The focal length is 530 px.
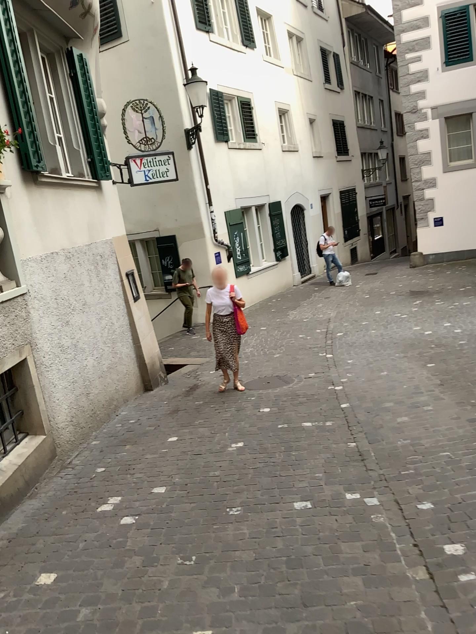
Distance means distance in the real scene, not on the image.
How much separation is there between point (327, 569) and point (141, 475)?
1936mm

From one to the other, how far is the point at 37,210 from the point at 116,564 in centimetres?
323

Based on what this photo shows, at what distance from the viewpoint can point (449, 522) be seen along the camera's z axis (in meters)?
2.94

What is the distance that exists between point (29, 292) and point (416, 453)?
3.37 meters

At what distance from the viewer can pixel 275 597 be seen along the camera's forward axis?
2.49m

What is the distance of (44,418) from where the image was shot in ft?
14.6

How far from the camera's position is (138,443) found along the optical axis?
4992mm

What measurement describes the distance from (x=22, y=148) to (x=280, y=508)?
3587 mm

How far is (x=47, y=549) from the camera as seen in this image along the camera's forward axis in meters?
3.14

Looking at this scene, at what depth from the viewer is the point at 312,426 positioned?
489 cm

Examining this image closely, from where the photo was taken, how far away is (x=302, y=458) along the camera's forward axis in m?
4.17

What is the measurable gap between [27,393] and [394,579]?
318 centimetres

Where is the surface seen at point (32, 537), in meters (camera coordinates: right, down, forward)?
(-1.29, 1.39, 3.31)

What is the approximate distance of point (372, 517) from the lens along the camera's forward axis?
123 inches

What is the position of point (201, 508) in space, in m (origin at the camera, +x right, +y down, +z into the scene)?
(-0.25, 1.27, 3.48)

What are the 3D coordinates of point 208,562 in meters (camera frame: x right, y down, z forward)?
(-0.16, 1.32, 2.82)

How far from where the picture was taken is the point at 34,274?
471 centimetres
